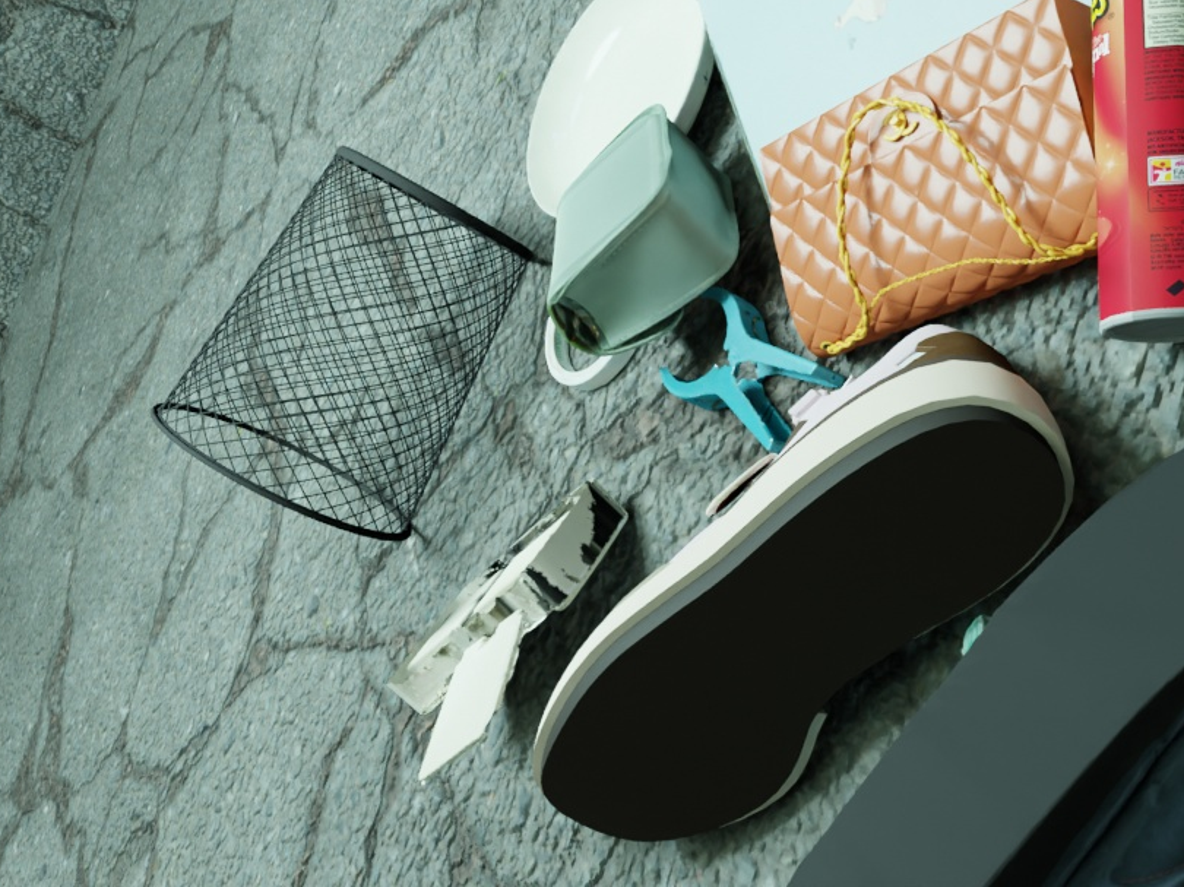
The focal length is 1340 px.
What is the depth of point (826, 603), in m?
0.535
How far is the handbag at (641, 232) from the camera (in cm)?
74.7
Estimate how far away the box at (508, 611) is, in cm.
70.6
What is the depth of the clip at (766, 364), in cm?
69.5
